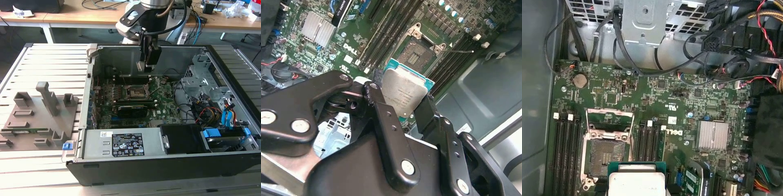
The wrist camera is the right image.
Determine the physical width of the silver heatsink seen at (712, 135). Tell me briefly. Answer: About 0.048m, judging by the image.
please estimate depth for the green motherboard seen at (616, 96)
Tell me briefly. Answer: Looks like 0.307m.
